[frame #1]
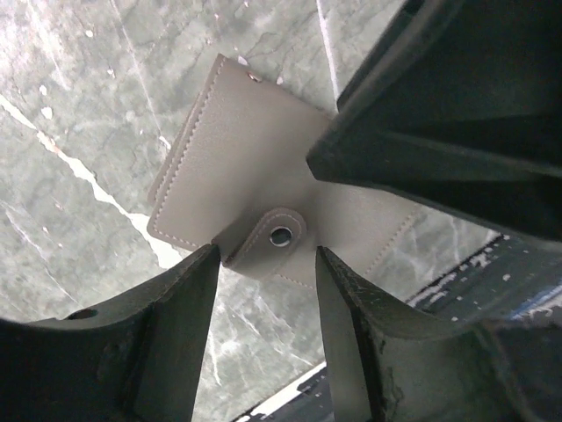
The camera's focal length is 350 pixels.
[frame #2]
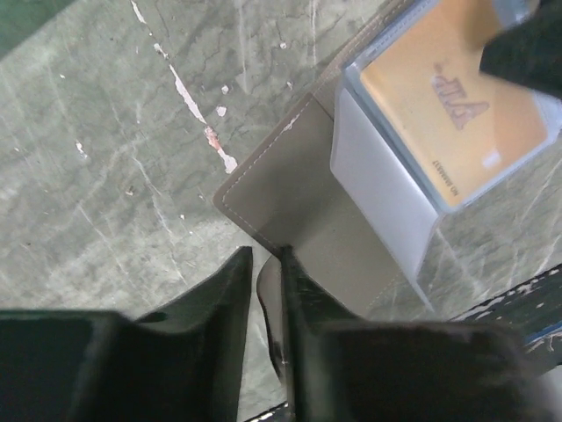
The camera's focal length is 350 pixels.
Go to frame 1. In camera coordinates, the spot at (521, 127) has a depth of 7.4 centimeters.
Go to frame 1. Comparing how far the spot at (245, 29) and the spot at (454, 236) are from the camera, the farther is the spot at (454, 236).
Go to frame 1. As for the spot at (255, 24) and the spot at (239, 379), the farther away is the spot at (239, 379).
